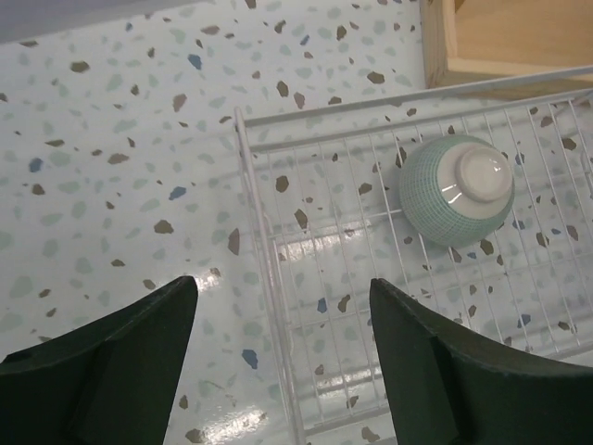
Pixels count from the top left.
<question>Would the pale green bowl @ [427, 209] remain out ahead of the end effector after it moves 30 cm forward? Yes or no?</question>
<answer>No</answer>
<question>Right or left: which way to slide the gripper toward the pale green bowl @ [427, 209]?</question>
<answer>Right</answer>
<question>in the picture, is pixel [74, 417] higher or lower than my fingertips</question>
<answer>Lower</answer>
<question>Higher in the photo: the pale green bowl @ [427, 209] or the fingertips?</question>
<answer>The pale green bowl @ [427, 209]</answer>
